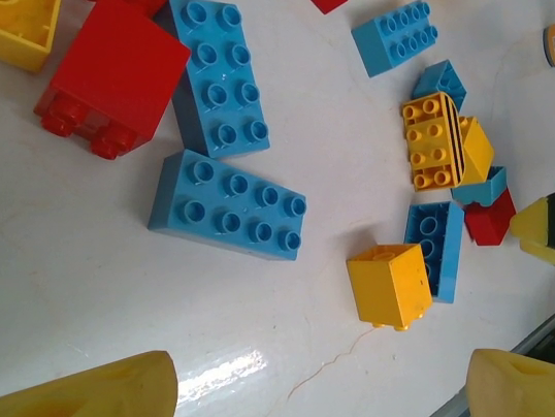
(1) How far would the fingers have to move in a straight line to touch the yellow cube-shaped brick seen at 388,283?
Solution: about 13.1 centimeters
